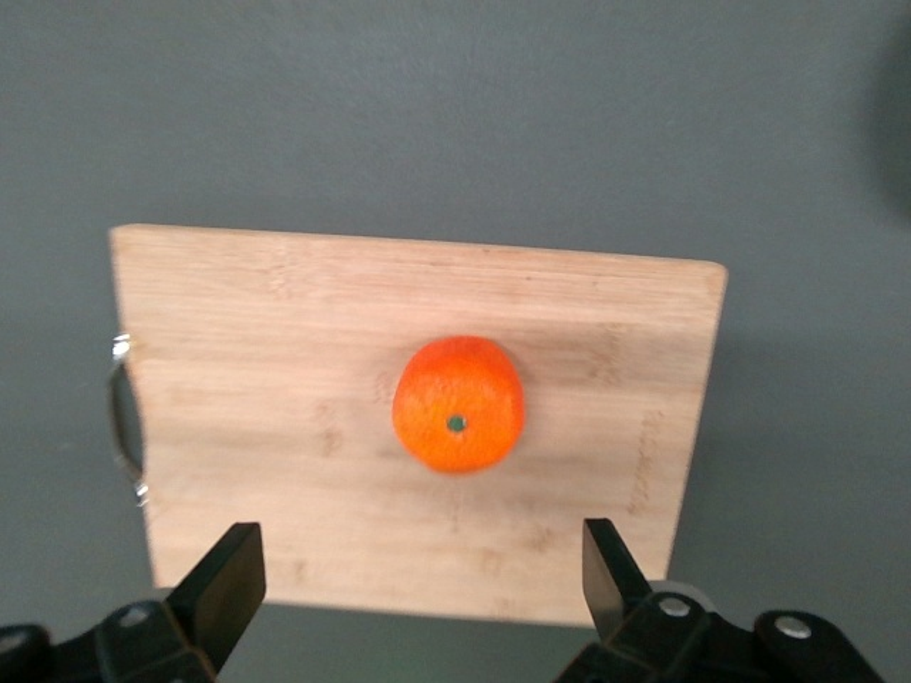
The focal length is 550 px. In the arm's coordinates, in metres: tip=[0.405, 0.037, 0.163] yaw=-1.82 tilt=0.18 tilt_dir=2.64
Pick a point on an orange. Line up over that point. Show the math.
Orange: pixel (460, 399)
Spot straight below the gripper: (446, 429)
Offset right in the image ≈ 0.007 m
Offset up in the image ≈ 0.014 m
Image right, in the arm's axes = (cos(yaw), sin(yaw)) = (cos(-1.82), sin(-1.82)) = (-0.247, -0.969)
Image up, in the arm's axes = (-sin(yaw), cos(yaw)) = (0.969, -0.247)
Move = offset right × image right + offset up × image up = 0.007 × (-0.247, -0.969) + 0.014 × (0.969, -0.247) = (0.012, -0.010) m
Goal = tip + move = (0.405, 0.037) + (0.012, -0.010) = (0.417, 0.027) m
Distance to move = √(0.012² + (-0.010)²) = 0.016 m
Lined up before moving (within 0.02 m)? 0.016 < 0.02, so yes
